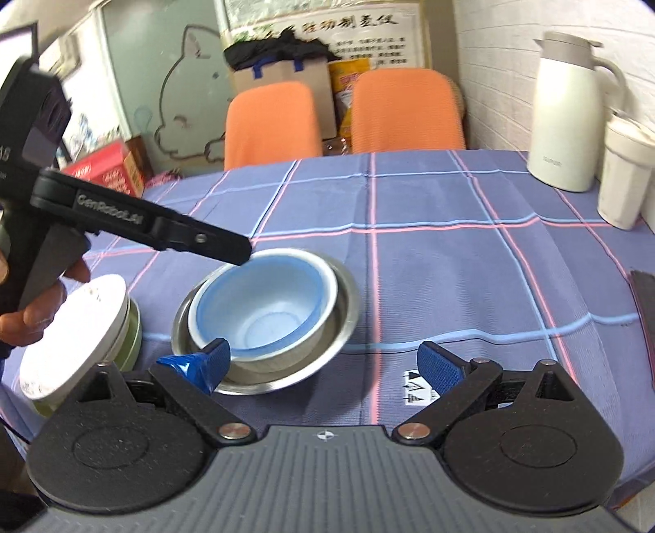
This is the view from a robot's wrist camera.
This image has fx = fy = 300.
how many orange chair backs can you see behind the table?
two

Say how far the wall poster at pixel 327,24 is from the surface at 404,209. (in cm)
My estimate is 122.5 cm.

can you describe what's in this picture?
a gripper with blue-tipped fingers faces a table holding stacked bowls, a white jug and a white cup, while a hand holds another black device on the left.

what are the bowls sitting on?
a table with a blue plaid tablecloth

